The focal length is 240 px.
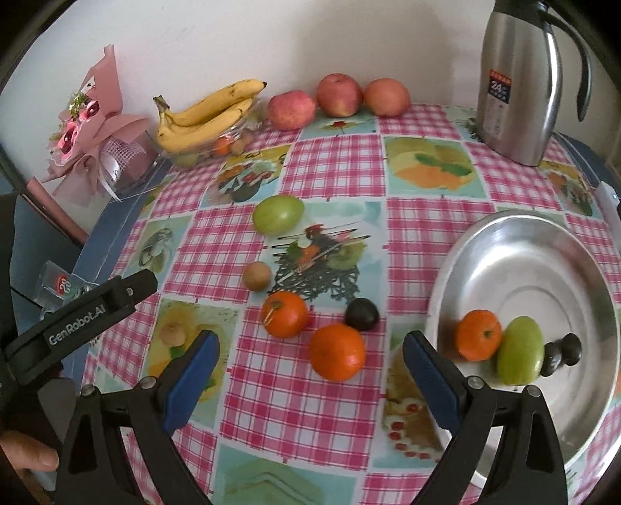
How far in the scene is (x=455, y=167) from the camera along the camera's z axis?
0.229 m

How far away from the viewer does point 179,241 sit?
0.287m

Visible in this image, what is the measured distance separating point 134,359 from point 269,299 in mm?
204

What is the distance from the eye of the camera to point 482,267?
0.166 meters

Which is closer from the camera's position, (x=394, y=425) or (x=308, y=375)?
(x=394, y=425)

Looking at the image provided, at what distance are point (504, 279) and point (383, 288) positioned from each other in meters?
0.116

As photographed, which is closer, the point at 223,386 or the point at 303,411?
the point at 303,411

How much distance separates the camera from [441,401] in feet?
0.223

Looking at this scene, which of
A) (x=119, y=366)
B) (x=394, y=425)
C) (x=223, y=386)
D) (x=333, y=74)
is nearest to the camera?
(x=394, y=425)

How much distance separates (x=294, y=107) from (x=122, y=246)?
37.9 centimetres

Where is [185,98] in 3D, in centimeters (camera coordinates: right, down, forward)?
(-26.5, -36.2, 36.2)

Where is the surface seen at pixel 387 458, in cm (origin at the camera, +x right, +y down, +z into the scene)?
(5.6, 13.8, 12.4)

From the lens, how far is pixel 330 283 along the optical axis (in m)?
0.205

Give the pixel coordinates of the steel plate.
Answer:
(543, 249)

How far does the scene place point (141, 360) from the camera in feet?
0.698

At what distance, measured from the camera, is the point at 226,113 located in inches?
12.26

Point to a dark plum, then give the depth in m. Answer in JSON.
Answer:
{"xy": [362, 314], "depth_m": 0.165}

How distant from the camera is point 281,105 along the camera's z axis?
0.308 meters

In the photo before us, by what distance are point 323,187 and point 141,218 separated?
338mm
